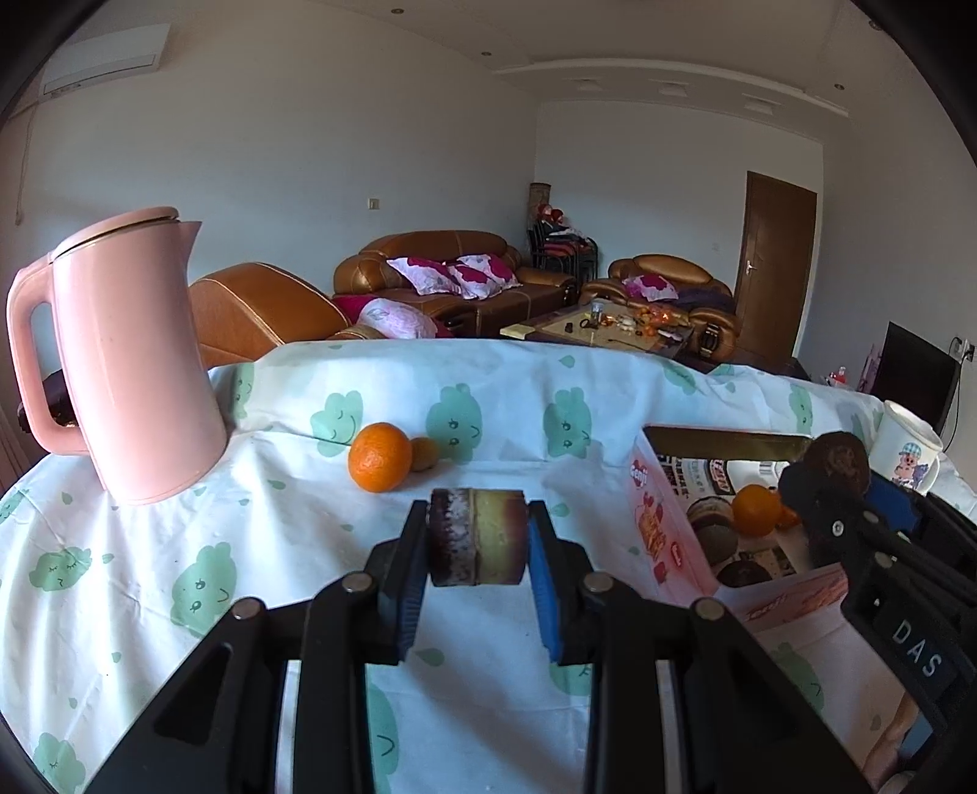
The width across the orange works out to 4.3 cm.
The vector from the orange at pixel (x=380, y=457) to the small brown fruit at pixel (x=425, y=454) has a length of 4.3 cm.
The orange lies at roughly 23.2 cm from the camera.
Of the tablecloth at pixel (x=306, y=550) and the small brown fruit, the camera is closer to the tablecloth.
